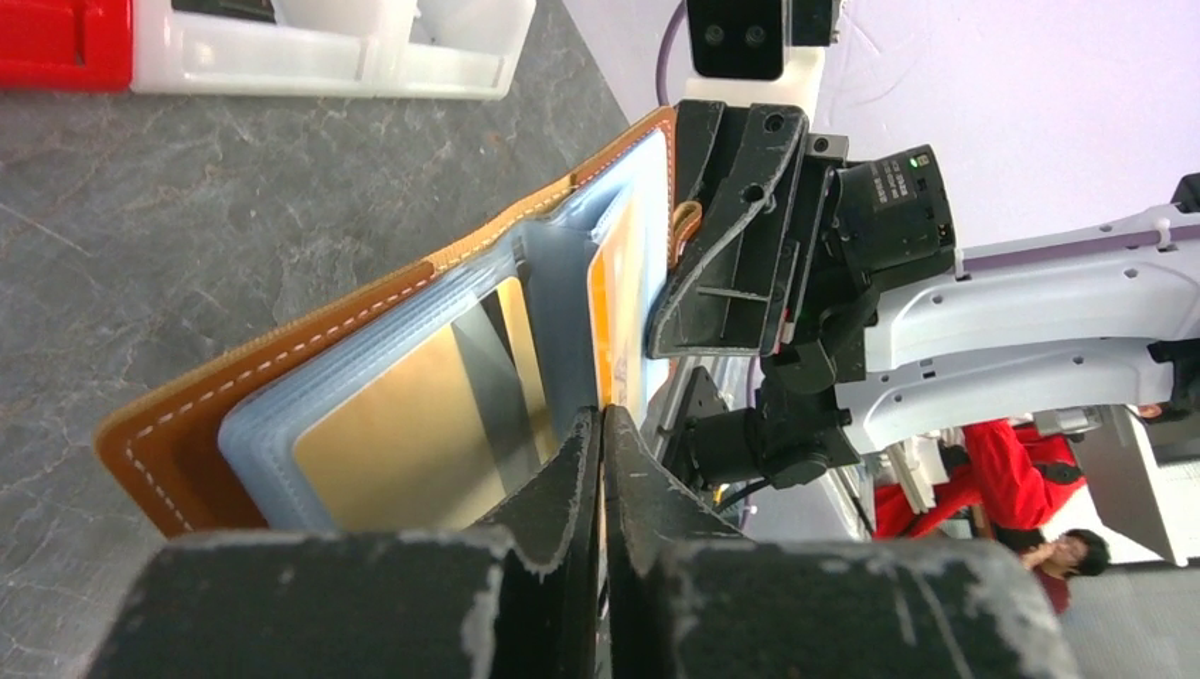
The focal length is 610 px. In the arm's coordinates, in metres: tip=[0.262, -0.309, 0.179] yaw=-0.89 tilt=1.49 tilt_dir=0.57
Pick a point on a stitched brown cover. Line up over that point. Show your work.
Stitched brown cover: at (156, 437)
Spot straight below the gripper: (257, 529)
Gap right in the image ≈ -0.085 m
Gap up in the image ≈ -0.030 m (measured parallel to the ground, though from here the point appears above the landing spot)
Image right, in the arm's axes = (cos(yaw), sin(yaw)) = (cos(-0.89), sin(-0.89)) = (0.629, -0.777)
Image up, in the arm's axes = (-sin(yaw), cos(yaw)) = (0.777, 0.629)
Move = gap right · image right + gap up · image up = -0.085 · (0.629, -0.777) + (-0.030) · (0.777, 0.629) = (-0.077, 0.047) m
Target = tip + move = (0.262, -0.309) + (-0.077, 0.047) = (0.185, -0.262) m
Length of the move = √((-0.077)² + 0.047²) = 0.090 m
Already lined up (within 0.02 m)? 0.090 ≥ 0.02, so no
